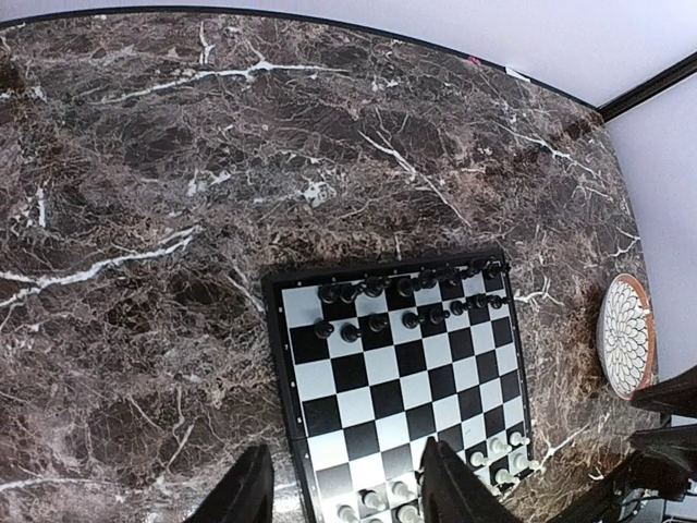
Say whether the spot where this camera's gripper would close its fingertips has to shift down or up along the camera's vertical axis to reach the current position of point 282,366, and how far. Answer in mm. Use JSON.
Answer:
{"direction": "down", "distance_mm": 32}

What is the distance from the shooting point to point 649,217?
0.62 m

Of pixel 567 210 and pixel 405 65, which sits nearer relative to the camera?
pixel 405 65

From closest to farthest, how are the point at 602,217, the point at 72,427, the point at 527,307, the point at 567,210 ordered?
the point at 72,427, the point at 527,307, the point at 567,210, the point at 602,217

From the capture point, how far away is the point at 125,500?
239 mm

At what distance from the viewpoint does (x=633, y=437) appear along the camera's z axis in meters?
0.18

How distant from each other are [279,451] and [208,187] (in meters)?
0.24

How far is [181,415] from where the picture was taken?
27.6cm

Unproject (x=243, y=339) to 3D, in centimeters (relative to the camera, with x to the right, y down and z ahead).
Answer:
(-8.2, 6.5, 30.9)

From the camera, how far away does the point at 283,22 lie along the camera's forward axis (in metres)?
0.40

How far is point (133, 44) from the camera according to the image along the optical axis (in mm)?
323

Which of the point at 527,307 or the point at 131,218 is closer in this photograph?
the point at 131,218

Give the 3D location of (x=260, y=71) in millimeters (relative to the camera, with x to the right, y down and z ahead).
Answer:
(-86, -211, 371)

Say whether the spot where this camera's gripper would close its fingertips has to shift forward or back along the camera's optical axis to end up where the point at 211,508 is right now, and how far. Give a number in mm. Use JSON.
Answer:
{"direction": "back", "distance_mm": 30}

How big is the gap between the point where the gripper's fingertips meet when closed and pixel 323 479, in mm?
239

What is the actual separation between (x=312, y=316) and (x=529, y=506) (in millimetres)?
395

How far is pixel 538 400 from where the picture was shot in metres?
0.41

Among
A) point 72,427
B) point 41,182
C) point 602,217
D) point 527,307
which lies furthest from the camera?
point 602,217

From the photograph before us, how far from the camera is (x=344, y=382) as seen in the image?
315 millimetres

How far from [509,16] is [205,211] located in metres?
0.52

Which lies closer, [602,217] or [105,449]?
[105,449]

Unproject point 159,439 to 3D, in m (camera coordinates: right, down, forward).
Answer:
(-0.150, 0.147, 0.264)

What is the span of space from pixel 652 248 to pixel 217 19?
2.969ft

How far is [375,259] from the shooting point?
370 millimetres

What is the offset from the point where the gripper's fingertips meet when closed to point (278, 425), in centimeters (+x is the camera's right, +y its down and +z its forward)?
(-5.5, 8.8, 21.0)

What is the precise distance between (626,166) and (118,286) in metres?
0.97

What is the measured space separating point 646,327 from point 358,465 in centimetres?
58.2
